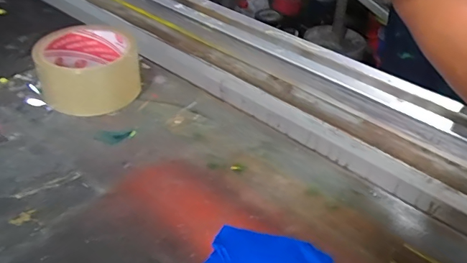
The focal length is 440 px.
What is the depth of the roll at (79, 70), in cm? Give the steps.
Opposite edges: (35, 70), (140, 70)
Real size ≈ 10.6 cm
Size in the image = 140 - 35 = 105 px
Distance from the camera = focal length × real size / size in the image = 440 × 10.6 / 105 = 44.4 cm
